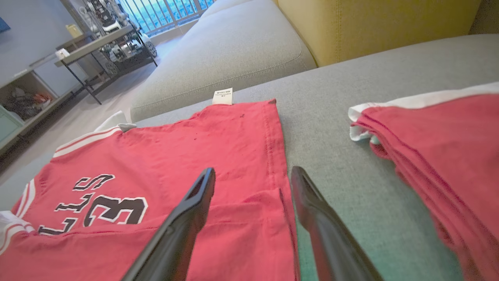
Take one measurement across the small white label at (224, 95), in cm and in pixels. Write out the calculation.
Real span ~ 2.6 cm
Endpoints: (213, 95), (232, 96)
Apparent span = sqrt((232 - 213)**2 + (96 - 95)**2) = 19 px
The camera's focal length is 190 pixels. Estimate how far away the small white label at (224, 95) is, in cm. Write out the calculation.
Distance from the camera = focal length * real span / apparent span = 190 * 2.6 / 19 = 26.0 cm
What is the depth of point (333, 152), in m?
0.170
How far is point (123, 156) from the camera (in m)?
0.249
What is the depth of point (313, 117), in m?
0.211
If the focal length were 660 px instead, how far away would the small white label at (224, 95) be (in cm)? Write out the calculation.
Distance from the camera = focal length * real span / apparent span = 660 * 2.6 / 19 = 90.3 cm
